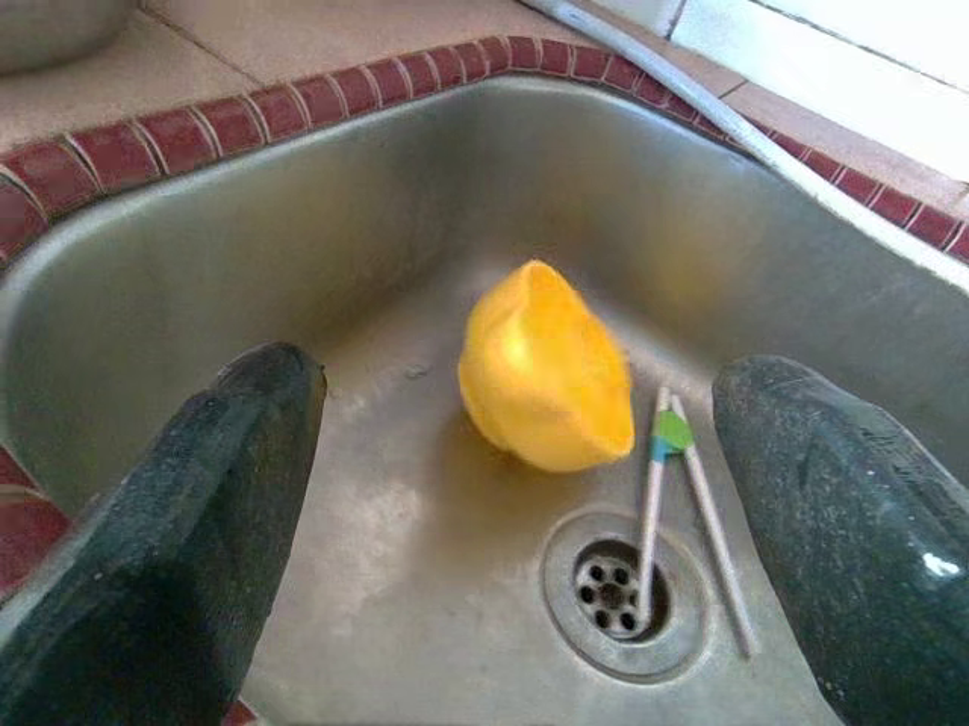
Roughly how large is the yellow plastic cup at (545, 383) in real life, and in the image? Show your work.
True size ≈ 10.2 cm
Endpoints: (479, 300), (609, 462)
Size in the image = sqrt((609 - 479)^2 + (462 - 300)^2) = 208 px
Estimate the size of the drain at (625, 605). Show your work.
True size ≈ 7.9 cm
Endpoints: (625, 516), (625, 678)
Size in the image = 678 - 516 = 162 px
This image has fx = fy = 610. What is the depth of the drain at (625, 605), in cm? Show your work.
Distance from the camera = focal length * true size / size in the image = 610 * 7.9 / 162 = 29.7 cm
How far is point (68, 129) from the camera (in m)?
0.177
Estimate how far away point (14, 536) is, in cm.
11.4
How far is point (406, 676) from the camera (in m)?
0.257
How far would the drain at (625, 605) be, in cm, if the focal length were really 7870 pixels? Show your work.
Distance from the camera = focal length * true size / size in the image = 7870 * 7.9 / 162 = 383.8 cm
